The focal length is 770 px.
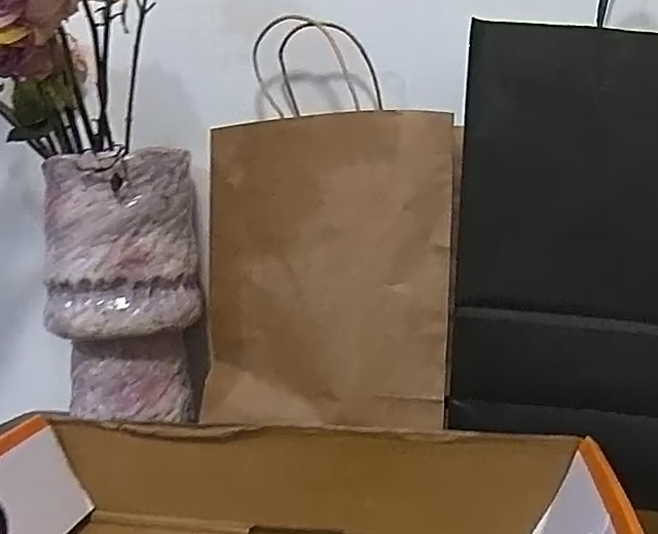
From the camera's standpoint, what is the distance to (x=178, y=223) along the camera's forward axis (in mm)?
616

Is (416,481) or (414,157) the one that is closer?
(416,481)

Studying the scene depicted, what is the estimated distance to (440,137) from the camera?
22.54 inches

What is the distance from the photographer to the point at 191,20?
2.232 ft

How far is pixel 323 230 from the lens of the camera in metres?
0.592

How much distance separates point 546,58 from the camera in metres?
0.493

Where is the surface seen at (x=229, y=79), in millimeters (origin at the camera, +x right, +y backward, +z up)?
(-89, -674, 172)

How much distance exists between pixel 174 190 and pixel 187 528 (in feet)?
0.917

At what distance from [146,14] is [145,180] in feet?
0.679

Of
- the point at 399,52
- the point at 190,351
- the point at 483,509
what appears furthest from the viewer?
the point at 190,351

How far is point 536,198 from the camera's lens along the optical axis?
0.496 m

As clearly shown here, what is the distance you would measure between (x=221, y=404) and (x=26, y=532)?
0.253 meters

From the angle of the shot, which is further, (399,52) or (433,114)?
(399,52)

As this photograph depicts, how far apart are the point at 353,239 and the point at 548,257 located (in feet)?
0.503

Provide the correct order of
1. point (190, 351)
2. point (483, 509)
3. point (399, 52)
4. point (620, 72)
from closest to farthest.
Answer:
point (483, 509)
point (620, 72)
point (399, 52)
point (190, 351)

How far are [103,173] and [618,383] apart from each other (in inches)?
16.03

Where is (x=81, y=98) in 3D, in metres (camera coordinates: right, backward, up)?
(-0.202, -0.604, 0.148)

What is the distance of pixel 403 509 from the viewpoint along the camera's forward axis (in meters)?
0.423

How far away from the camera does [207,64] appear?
67.9cm

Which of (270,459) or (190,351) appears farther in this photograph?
(190,351)

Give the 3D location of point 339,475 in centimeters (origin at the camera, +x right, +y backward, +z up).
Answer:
(0.6, -42.8, -12.0)

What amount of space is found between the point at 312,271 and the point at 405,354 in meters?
0.098

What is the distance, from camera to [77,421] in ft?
1.485
